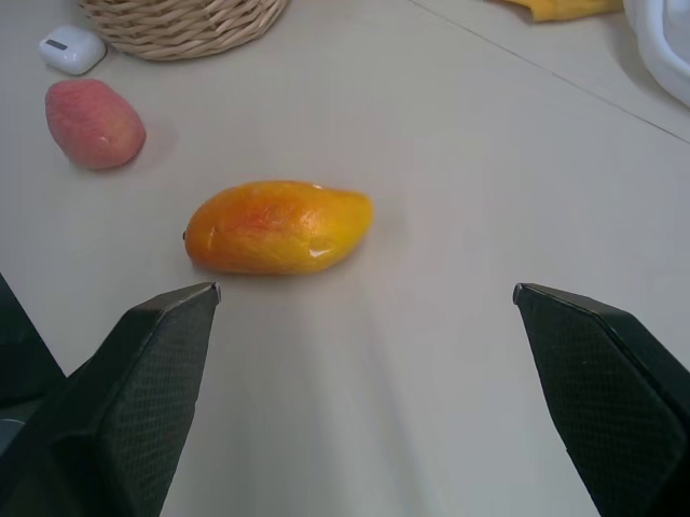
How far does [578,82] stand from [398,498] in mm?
314

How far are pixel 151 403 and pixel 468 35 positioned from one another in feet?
1.261

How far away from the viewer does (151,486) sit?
0.214 feet

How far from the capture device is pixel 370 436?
212mm

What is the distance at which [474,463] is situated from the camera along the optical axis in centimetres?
19.9

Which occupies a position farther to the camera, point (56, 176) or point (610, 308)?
point (56, 176)

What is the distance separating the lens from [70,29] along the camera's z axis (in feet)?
1.247

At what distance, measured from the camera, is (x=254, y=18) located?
34.6cm

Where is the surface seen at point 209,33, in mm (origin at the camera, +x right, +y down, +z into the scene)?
(-103, -179, 337)

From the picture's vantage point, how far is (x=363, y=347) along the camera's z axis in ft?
0.767

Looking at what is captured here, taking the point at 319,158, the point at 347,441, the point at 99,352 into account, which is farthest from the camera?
the point at 319,158

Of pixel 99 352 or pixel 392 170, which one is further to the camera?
pixel 392 170

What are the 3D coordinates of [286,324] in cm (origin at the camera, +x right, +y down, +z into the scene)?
(-3.0, 3.8, 24.4)

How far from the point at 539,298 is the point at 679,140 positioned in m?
0.279

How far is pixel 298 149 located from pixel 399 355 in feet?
0.540

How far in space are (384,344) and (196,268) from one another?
0.128 metres

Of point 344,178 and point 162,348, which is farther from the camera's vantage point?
point 344,178

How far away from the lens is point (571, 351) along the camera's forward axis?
7.9cm

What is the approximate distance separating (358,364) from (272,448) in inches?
2.40

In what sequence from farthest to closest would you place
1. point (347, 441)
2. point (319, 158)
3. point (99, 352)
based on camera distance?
point (319, 158), point (347, 441), point (99, 352)

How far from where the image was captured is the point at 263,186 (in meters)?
0.234

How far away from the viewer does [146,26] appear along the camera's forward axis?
330 mm

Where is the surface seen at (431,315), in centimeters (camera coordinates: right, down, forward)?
(5.2, 3.2, 23.7)
